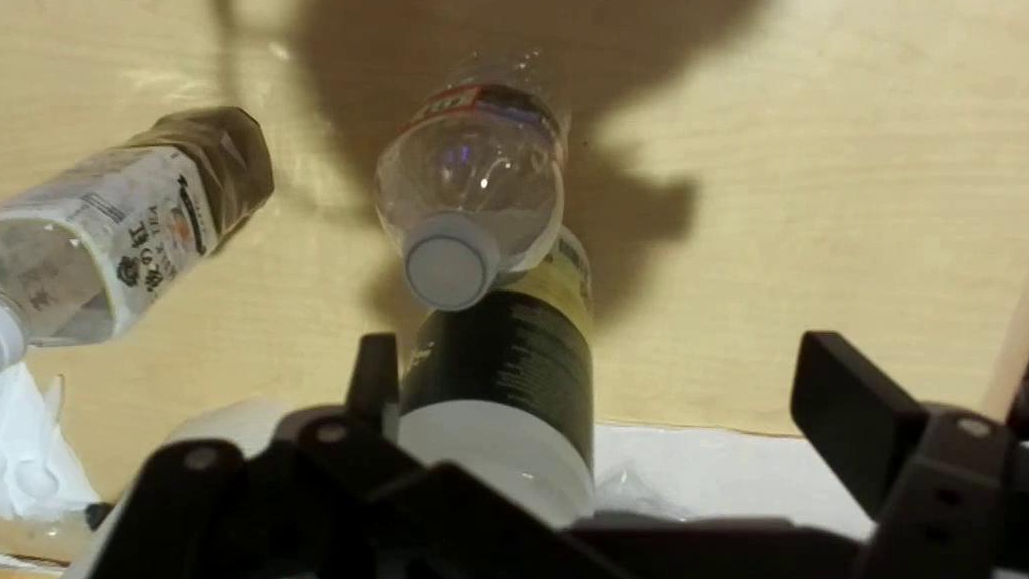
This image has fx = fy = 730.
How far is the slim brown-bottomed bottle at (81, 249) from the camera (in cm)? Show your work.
True size ≈ 6.6 cm
Opposite edges: (46, 182), (124, 331)
Size in pixels = √((124 − 46)² + (331 − 182)²) = 168 px
Distance = focal length × true size ÷ size in pixels = 730 × 6.6 ÷ 168 = 28.7 cm
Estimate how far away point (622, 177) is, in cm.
40.2
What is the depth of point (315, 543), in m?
0.115
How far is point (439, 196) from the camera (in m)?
0.238
